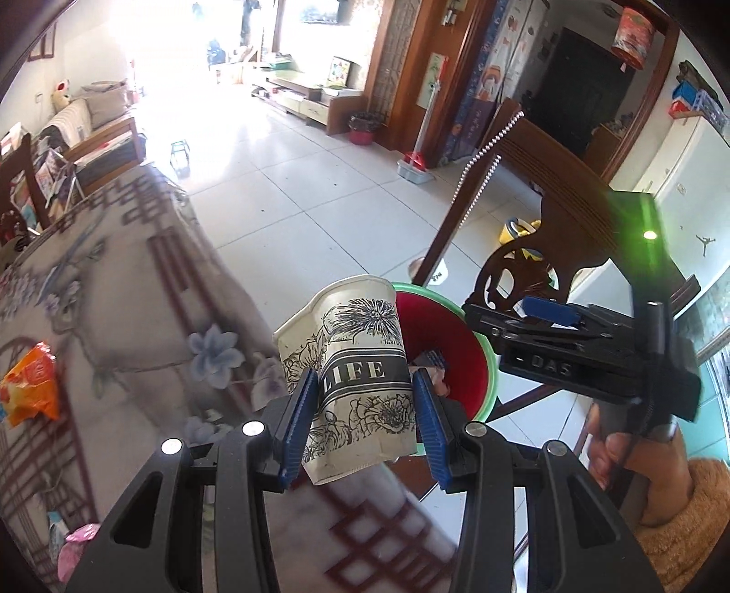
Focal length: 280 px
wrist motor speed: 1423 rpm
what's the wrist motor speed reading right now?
the wrist motor speed reads 1423 rpm.
is the point at x=164, y=244 further away than 40 centimeters from cam
True or false?
false
Find the depth of the table at pixel x=136, y=292. (in cm)
approximately 24.7 centimeters
What is the Euclidean distance between the point at x=452, y=420 and the paper cup at pixel x=351, y=365, in cm?
approximately 4.3 centimeters
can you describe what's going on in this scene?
a gripper with blue-tipped fingers is holding a crumpled, flower-patterned paper cup near the edge of a table with a floral cloth. a hand on the right holds another device, and there's a round bin with a green rim below. behind that is a bright living area with white floor tiles, a wooden chair and a low cabinet.
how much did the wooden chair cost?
i can't tell the chair's price from a photo.
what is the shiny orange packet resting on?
it's on the table covered with the floral cloth.
